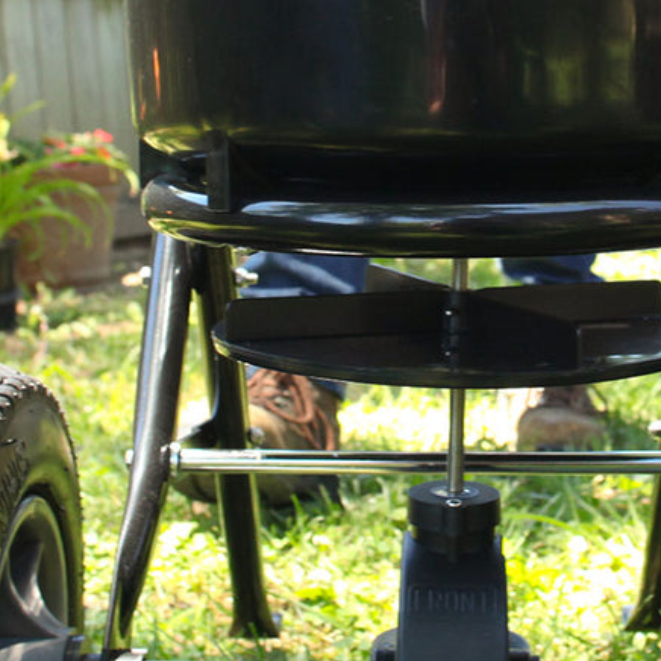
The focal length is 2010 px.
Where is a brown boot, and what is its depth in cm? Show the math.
Position in the image: (282, 429)
Edge pixels: (209, 502), (322, 391)
Apparent size = √((322 - 209)² + (502 - 391)²) = 158 px
Physical size ≈ 16.1 cm
Depth = focal length · physical size / apparent size = 2010 · 16.1 / 158 = 204.8 cm
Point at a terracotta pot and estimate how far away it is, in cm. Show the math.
Position in the image: (73, 232)
Edge pixels: (47, 284), (105, 166)
Apparent size = √((105 - 47)² + (284 - 166)²) = 131 px
Physical size ≈ 21.8 cm
Depth = focal length · physical size / apparent size = 2010 · 21.8 / 131 = 334.5 cm
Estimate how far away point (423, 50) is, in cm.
139.9
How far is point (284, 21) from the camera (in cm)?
141.2
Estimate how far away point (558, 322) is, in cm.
147.9
